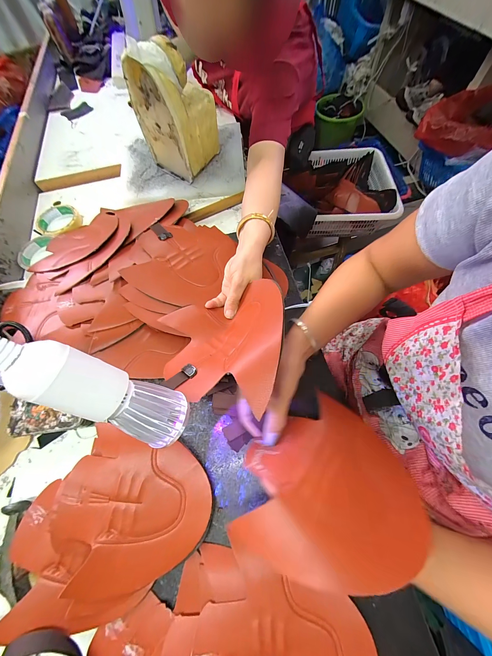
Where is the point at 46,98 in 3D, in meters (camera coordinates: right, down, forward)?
(-0.606, -0.697, 0.744)

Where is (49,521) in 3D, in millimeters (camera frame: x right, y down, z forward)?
(-239, 235, 298)

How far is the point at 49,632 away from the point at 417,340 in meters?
0.50

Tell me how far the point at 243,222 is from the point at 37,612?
54.8 cm

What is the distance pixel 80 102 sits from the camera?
77.0 centimetres

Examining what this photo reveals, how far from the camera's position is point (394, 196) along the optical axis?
801 millimetres

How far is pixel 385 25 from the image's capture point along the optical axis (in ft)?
5.19

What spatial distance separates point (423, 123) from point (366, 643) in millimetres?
1625

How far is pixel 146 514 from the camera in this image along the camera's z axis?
11.66 inches

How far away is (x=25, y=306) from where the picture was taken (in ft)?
1.42

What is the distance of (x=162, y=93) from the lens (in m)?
0.41

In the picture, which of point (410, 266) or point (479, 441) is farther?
point (410, 266)

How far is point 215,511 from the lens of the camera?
12.18 inches

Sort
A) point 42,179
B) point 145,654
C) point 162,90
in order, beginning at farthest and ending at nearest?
point 42,179 > point 162,90 > point 145,654

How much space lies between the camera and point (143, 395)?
193mm

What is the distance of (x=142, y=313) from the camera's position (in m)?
0.39

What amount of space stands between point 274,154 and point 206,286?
12.04 inches

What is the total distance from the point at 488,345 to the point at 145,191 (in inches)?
25.83

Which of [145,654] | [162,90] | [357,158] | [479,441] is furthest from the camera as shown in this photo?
[357,158]

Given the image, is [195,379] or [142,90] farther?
[142,90]

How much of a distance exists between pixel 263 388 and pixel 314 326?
116 millimetres

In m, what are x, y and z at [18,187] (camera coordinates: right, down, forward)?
(-0.535, -0.331, 0.576)

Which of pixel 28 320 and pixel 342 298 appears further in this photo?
pixel 28 320
